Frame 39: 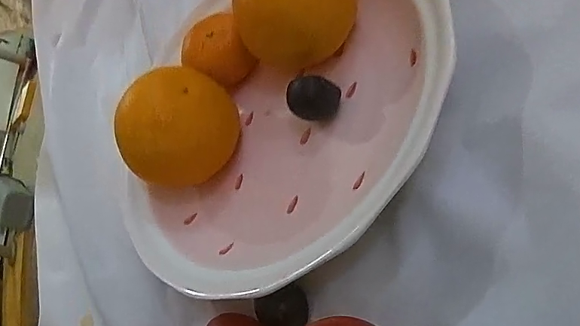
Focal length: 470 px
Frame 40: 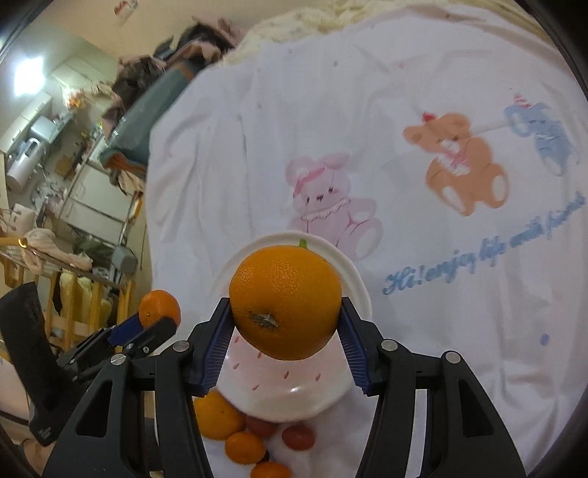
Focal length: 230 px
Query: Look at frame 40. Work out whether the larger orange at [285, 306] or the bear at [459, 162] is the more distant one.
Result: I'd go with the bear.
